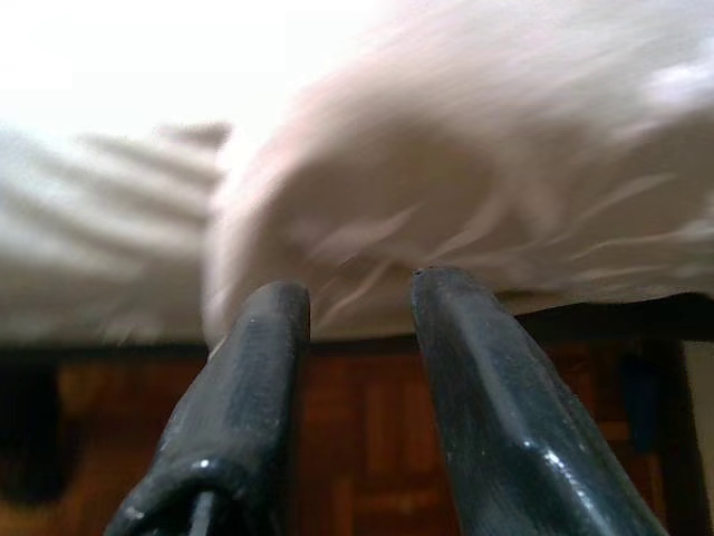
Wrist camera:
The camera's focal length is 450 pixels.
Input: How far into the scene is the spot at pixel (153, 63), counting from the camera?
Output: 22.3 centimeters
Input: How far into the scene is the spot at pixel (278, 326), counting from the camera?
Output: 7.1 centimeters
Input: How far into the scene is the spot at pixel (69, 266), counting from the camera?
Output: 25.0 centimeters
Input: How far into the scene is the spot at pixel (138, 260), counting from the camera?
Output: 24.5 centimeters
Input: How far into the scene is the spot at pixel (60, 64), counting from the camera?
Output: 22.2 centimeters
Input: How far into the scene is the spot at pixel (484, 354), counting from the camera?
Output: 6.5 centimeters
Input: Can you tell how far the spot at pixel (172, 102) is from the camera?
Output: 22.3 centimeters
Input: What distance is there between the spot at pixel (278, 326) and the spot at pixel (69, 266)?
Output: 23.3 centimeters
